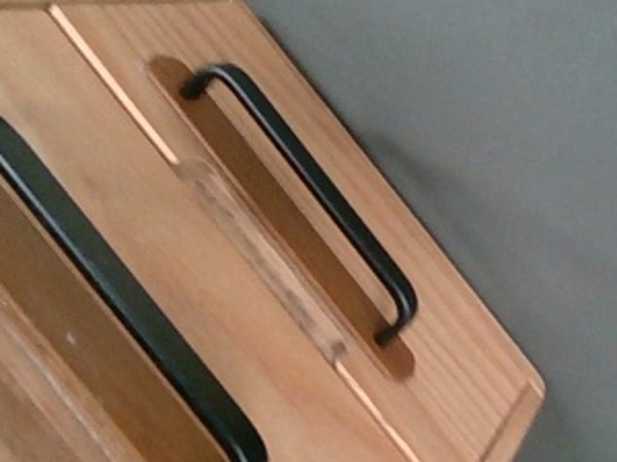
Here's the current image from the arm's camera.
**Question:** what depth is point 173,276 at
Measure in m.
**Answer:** Looks like 0.350 m.

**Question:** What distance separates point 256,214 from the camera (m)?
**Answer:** 0.409 m.

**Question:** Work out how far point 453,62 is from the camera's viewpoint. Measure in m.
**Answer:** Looks like 0.486 m.

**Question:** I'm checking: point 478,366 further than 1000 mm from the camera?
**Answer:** no

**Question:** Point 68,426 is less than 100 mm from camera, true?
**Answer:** no

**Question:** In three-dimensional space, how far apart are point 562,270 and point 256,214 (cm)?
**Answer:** ~20.4 cm

